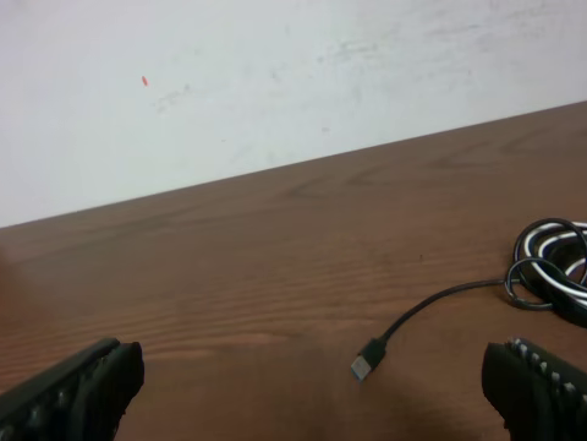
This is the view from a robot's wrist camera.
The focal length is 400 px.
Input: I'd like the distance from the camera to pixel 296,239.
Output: around 0.44m
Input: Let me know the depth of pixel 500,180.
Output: around 0.44m
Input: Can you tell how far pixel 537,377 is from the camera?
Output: around 0.08m
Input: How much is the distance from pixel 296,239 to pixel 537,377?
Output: around 0.36m
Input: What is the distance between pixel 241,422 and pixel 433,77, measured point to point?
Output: around 0.50m
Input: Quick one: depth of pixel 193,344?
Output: around 0.34m
